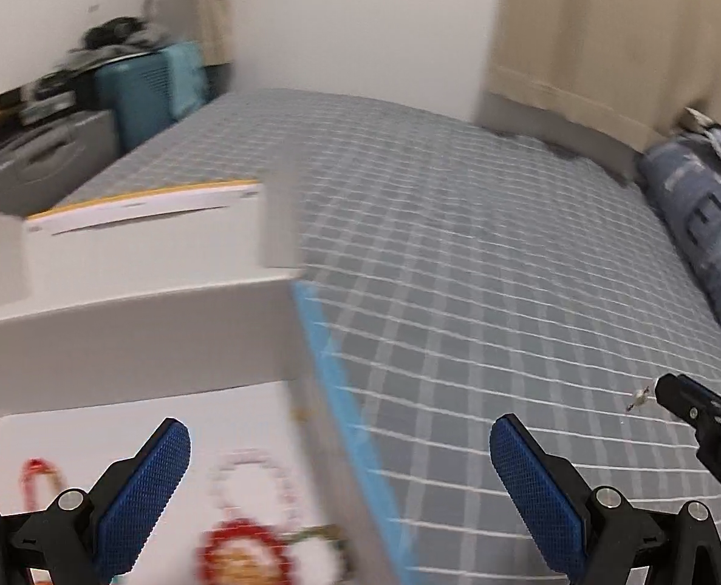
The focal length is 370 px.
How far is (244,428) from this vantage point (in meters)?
0.289

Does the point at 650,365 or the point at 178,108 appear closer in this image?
the point at 650,365

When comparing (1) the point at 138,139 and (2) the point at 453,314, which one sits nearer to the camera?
(2) the point at 453,314

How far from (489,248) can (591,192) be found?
1.811ft

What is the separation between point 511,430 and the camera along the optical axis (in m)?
0.098

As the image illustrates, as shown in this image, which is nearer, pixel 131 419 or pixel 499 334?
pixel 131 419

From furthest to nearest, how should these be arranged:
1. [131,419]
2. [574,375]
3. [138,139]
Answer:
1. [138,139]
2. [574,375]
3. [131,419]

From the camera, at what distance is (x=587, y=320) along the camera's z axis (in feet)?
1.598

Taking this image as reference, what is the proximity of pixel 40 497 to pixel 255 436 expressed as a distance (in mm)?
211

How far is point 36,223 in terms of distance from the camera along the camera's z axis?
35.3cm

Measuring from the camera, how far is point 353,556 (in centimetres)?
20.7

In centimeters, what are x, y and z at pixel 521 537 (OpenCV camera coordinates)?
(13.8, 19.9, 24.0)

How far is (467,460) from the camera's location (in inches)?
11.52

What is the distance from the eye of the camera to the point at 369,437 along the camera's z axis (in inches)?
11.88

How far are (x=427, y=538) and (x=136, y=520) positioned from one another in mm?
244

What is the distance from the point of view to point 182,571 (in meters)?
0.187

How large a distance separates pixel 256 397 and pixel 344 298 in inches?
6.66

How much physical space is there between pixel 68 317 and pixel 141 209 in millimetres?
245

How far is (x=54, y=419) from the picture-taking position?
247mm

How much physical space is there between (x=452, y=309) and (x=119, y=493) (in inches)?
16.94

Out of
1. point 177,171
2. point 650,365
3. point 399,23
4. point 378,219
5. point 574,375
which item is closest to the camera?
point 574,375

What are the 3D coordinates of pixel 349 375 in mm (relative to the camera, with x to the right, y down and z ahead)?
(-10, 79, 350)

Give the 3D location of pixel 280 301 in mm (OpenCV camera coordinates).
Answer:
(-59, 7, 271)
